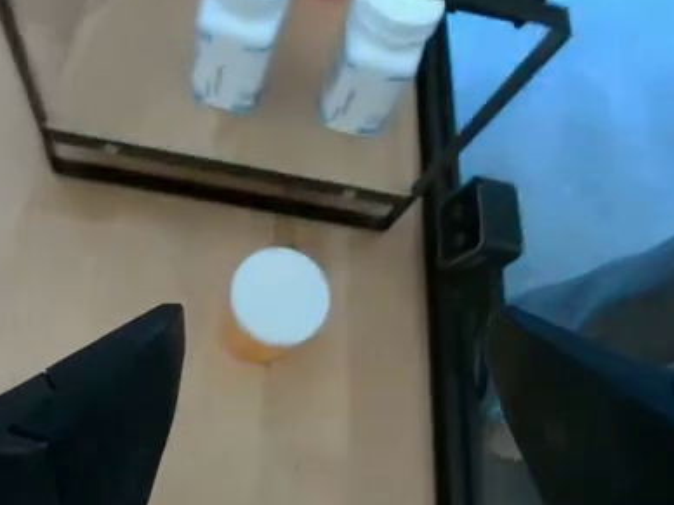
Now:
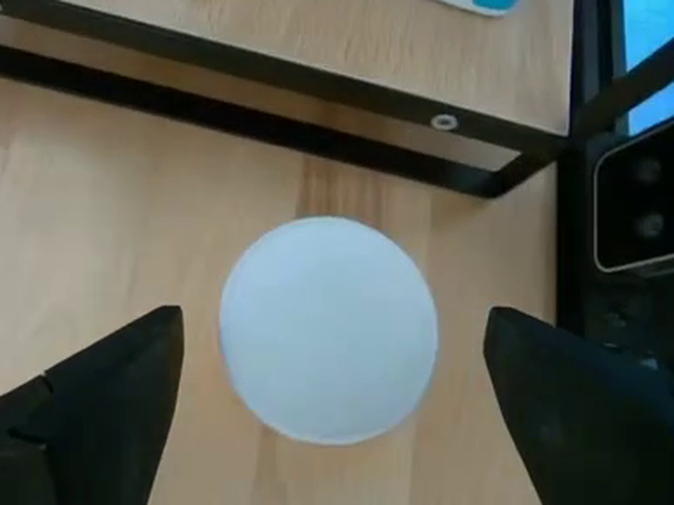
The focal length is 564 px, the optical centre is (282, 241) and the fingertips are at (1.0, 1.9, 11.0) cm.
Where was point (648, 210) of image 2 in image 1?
[459, 231]
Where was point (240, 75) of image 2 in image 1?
[240, 176]
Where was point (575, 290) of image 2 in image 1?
[434, 276]
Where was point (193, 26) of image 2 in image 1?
[216, 154]
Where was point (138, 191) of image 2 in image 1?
[183, 240]
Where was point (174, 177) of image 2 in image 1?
[203, 232]
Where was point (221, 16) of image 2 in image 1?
[229, 148]
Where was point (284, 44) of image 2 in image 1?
[261, 160]
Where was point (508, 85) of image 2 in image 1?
[379, 172]
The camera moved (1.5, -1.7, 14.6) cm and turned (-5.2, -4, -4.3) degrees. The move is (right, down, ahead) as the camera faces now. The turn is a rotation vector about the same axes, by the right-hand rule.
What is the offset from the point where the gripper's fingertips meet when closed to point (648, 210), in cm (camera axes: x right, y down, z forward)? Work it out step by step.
In image 1: (459, 231)
Lens distortion: small
Corrected for the turn = (459, 231) rotated by (5.2, 4, 4.3) degrees = (506, 194)
Shift in x = 506 - 648 = -142 px
Pixels from centre = 506 - 282 = 224 px
Depth = (focal length × move right - pixels from centre × move ahead) / shift = (564 × 1.5 - 224 × 14.6) / (-142) = (846 - 3270.4) / (-142) = -2424.4 / (-142) = 17.1 cm
Right of the camera ≈ 11.3 cm
Down from the camera ≈ -0.9 cm
From the fingertips = (right, down, depth) - fingertips = (11.3, -0.9, 17.1) - (1.0, 1.9, 11.0) = (10.3, -2.8, 6.1) cm
Would closing now pinch that exact spot? no
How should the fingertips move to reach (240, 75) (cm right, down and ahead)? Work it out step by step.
In image 1: (240, 176)
Lens distortion: small
Corrected for the turn = (240, 176) rotated by (5.2, 4, 4.3) degrees = (286, 122)
Shift in y = 122 - 75 = 47 px
Pixels from centre = 122 - 241 = -119 px
Depth = (focal length × move down - pixels from centre × move ahead) / shift = (564 × (-1.7) - (-119) × 14.6) / 47 = (-958.8 - (-1737.4)) / 47 = 778.6 / 47 = 16.6 cm
Right of the camera = (x - centre x) × depth / focal length = (240 - 282) × 16.6 / 564 = -1.2 cm
Down from the camera = (y - centre y) × depth / focal length = (75 - 241) × 16.6 / 564 = -4.9 cm
From the fingertips = (right, down, depth) - fingertips = (-1.2, -4.9, 16.6) - (1.0, 1.9, 11.0) = (-2.2, -6.8, 5.6) cm
Would closing now pinch that exact spot? no
